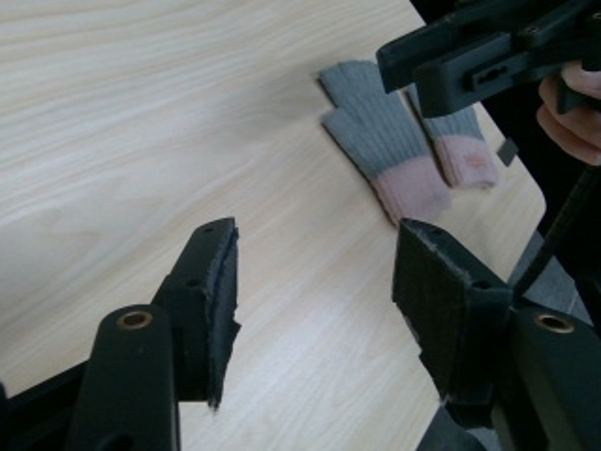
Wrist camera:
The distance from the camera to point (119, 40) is 26.1 centimeters.
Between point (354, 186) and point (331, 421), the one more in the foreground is point (331, 421).
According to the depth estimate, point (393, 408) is 28.2 centimeters from the camera.
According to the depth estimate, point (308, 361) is 25.9 centimeters from the camera.
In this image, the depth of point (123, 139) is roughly 24.1 centimeters.
